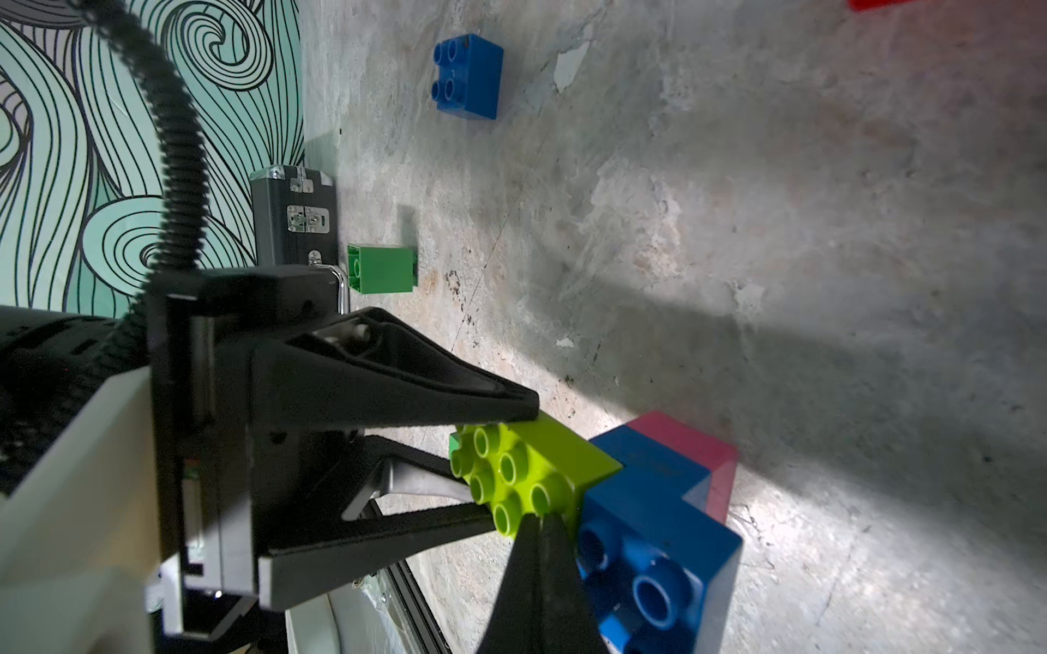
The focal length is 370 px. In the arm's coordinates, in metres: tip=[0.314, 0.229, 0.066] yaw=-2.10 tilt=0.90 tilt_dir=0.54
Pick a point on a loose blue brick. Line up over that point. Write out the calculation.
Loose blue brick: at (467, 77)
Spot straight below the gripper: (664, 458)
Gap right in the picture: about -0.100 m
Gap up in the picture: about 0.159 m
Picture right, in the arm's axes = (cos(yaw), sin(yaw)) = (cos(-2.10), sin(-2.10)) = (-0.505, -0.863)
Picture up, in the arm's axes = (-sin(yaw), cos(yaw)) = (0.863, -0.505)
Move = gap right * picture right + gap up * picture up = -0.100 * (-0.505, -0.863) + 0.159 * (0.863, -0.505) = (0.188, 0.006) m
New position = tip + move = (0.314, 0.229) + (0.188, 0.006) = (0.502, 0.235) m
Length of the move = sqrt(0.188^2 + 0.006^2) = 0.188 m
Lined up before the move (within 0.02 m)? 0.188 >= 0.02, so no
